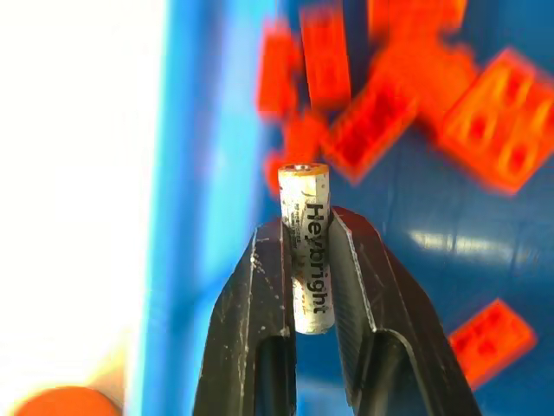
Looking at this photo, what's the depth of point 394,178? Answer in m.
0.130 metres.
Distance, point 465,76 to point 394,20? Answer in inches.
1.2 inches.
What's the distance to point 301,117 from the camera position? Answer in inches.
4.8 inches.
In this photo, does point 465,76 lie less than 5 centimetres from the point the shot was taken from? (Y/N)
N.
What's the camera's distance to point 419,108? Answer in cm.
11.7 centimetres.
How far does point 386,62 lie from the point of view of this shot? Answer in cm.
11.8 centimetres.
